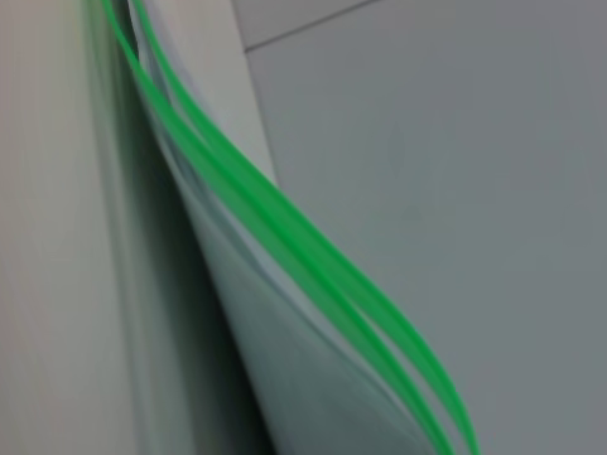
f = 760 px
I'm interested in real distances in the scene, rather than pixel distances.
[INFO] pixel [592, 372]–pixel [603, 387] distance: 10 millimetres
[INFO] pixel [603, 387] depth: 412 millimetres
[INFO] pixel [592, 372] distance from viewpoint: 415 millimetres
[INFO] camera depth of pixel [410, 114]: 508 millimetres
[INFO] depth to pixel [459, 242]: 462 millimetres
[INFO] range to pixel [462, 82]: 505 millimetres
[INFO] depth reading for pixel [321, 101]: 528 millimetres
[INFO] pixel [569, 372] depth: 418 millimetres
